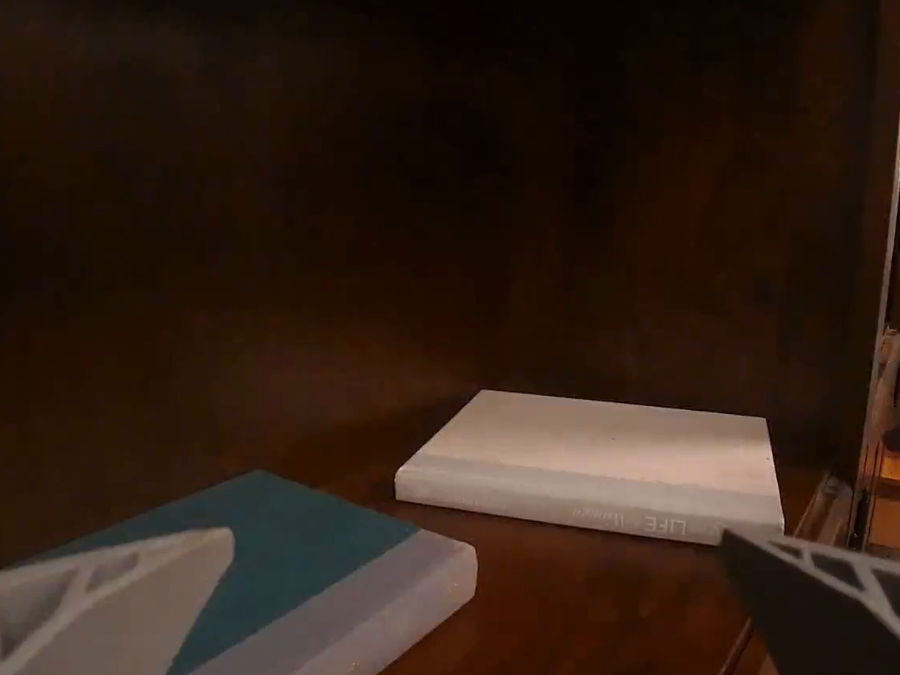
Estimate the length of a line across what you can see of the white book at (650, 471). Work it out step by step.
True size ≈ 23.7 cm
Opposite edges: (422, 448), (777, 484)
Size in pixels = sqrt((777 - 422)^2 + (484 - 448)^2) = 357 px
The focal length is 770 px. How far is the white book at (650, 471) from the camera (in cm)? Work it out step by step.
Depth = focal length * true size / size in pixels = 770 * 23.7 / 357 = 51.1 cm
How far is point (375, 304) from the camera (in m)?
0.549
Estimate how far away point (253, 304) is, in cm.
45.3
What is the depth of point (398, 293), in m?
0.569
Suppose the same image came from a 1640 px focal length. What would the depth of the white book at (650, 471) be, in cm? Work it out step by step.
Depth = focal length * true size / size in pixels = 1640 * 23.7 / 357 = 108.9 cm
